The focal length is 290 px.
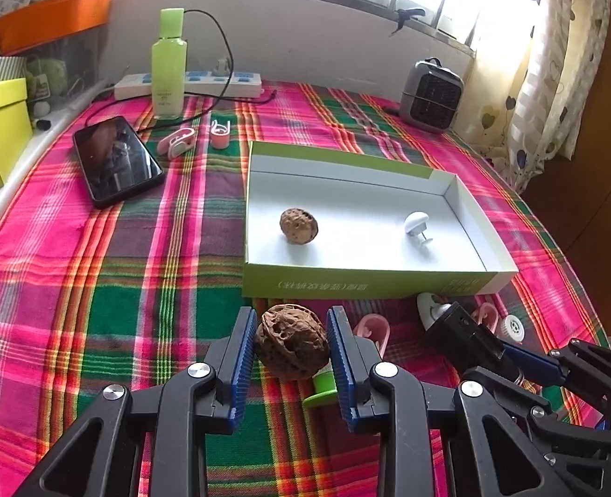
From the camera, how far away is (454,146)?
1.614 ft

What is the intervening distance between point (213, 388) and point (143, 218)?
183 millimetres

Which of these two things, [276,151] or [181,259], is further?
[276,151]

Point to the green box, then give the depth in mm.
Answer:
[366, 284], 187 mm

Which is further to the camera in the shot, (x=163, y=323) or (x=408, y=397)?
(x=163, y=323)

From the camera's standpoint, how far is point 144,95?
14.60 inches

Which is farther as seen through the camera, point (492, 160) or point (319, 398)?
point (492, 160)

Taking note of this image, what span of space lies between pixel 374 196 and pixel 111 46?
63.2cm

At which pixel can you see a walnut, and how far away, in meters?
(299,226), 0.206 meters

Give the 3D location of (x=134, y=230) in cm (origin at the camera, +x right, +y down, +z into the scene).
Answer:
(-13.6, -1.4, 19.9)

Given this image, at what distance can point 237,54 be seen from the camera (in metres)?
0.515

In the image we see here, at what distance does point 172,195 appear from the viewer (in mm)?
234

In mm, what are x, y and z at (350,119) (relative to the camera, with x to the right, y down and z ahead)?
(76, -213, 439)

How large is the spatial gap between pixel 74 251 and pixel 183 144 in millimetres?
157

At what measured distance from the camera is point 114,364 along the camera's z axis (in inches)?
5.21

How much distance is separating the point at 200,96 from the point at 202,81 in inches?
1.08

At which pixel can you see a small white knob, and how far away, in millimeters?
(416, 223), 247 millimeters

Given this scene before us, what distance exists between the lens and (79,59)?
12.55 inches

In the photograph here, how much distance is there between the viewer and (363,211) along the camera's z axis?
0.887 feet

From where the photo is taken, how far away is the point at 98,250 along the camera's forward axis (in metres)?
0.179

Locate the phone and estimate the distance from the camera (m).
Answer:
[116, 160], 0.233 m
